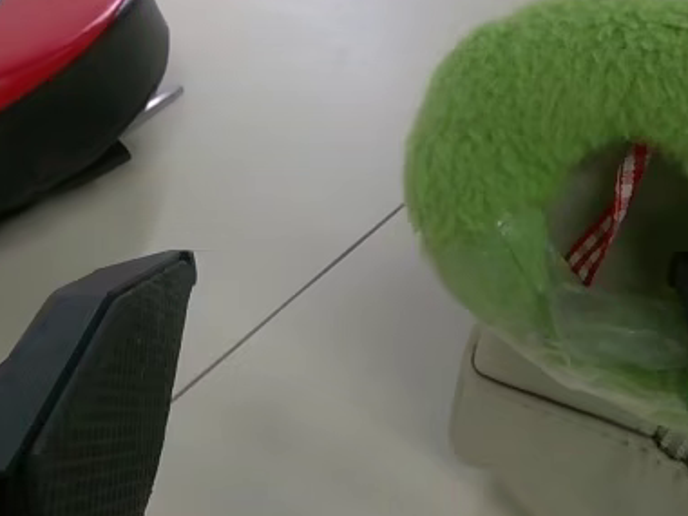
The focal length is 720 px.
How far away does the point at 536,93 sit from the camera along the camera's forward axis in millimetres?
91

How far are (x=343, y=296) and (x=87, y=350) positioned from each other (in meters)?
0.200

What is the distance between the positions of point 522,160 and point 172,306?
0.050 m

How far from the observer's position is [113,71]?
0.948ft

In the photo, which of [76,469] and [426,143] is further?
[426,143]

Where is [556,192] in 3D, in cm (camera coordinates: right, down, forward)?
(3.0, -0.9, 9.9)

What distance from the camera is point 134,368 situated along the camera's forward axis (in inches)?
3.16

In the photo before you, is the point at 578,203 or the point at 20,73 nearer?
the point at 578,203

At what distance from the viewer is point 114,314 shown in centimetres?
7.7

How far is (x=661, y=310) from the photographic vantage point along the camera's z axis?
99mm

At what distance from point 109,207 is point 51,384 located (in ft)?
0.873

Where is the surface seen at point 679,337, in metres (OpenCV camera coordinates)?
(0.046, 0.011, 0.096)

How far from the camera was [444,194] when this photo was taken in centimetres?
9.9

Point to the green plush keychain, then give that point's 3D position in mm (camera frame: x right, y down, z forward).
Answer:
(658, 133), at (40, -16, 89)

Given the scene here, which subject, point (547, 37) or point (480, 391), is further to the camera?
point (480, 391)

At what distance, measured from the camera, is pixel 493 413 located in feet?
0.555

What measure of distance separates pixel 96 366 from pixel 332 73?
1.037ft

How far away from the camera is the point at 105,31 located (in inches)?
11.21
